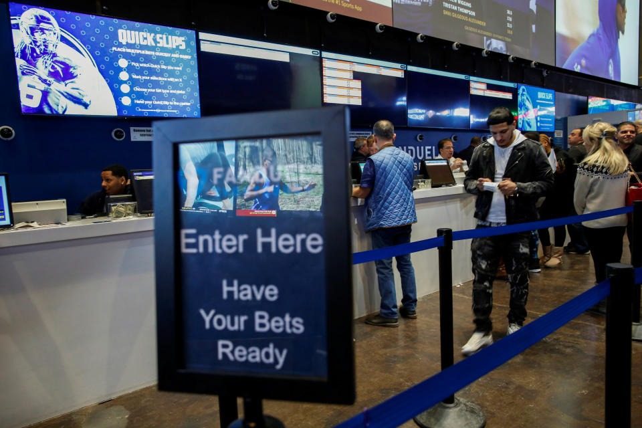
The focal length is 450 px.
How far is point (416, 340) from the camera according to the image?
3088 mm

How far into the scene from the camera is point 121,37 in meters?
3.75

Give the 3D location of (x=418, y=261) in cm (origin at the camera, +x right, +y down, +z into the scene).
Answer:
(89, 43, 403)

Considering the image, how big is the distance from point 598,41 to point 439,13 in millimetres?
5246

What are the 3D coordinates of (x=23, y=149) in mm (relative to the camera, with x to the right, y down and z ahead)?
(-2443, -529, 3656)

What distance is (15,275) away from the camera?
6.91 ft

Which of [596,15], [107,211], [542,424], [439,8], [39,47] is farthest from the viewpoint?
[596,15]

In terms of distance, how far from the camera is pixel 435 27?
19.6 feet

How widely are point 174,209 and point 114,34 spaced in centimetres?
362

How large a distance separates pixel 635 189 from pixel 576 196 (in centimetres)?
40

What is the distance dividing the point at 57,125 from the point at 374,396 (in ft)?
11.0

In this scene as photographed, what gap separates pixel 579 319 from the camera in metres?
3.38

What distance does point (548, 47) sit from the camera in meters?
7.88

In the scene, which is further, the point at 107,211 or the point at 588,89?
the point at 588,89

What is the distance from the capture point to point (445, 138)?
6887mm

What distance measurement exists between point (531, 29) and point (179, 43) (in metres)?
6.10

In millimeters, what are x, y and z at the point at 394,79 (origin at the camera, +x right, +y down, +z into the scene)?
(960, -1759, 5848)

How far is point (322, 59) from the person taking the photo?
5117 mm

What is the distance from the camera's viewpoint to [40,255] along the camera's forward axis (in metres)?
2.18

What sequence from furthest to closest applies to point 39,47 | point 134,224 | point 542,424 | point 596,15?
point 596,15
point 39,47
point 134,224
point 542,424

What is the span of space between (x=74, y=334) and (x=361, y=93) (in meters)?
4.22

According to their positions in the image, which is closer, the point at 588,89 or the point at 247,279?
the point at 247,279

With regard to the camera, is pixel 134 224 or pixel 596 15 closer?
pixel 134 224
